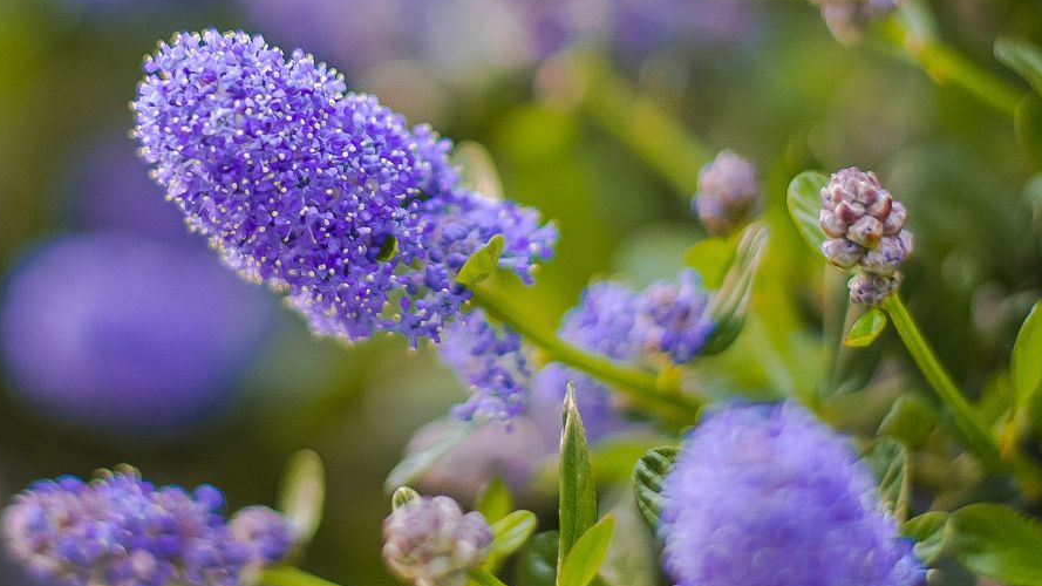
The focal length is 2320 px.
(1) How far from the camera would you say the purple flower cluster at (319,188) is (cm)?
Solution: It's roughly 24.1 cm from the lens.
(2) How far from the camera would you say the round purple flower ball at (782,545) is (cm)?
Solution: It's roughly 21.9 cm from the lens.
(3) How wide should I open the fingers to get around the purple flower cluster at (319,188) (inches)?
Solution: Maybe 0.9 in.
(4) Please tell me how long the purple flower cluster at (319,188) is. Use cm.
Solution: Approximately 4.5 cm.
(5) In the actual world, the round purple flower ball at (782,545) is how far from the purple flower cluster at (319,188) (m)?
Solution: 0.062 m or so.
